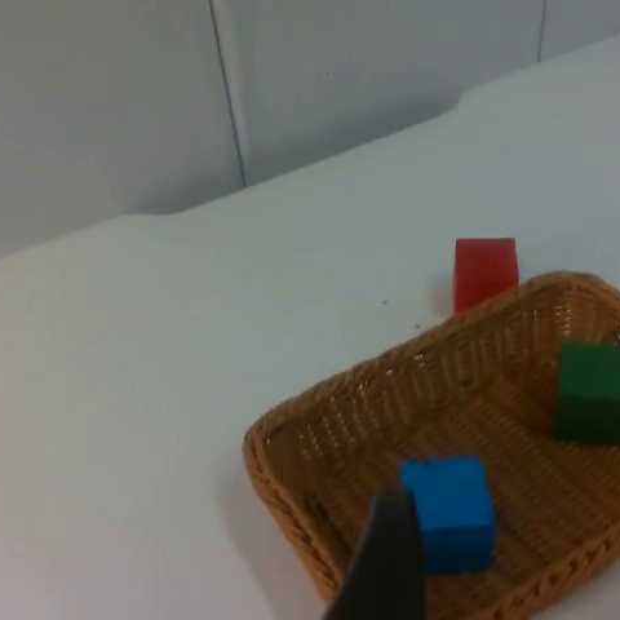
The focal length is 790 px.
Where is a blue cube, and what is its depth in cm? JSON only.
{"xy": [448, 510], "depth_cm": 45.3}
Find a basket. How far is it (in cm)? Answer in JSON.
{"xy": [349, 386], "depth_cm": 52.8}
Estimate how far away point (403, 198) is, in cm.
78.9
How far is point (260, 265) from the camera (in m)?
0.728
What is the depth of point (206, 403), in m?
0.607
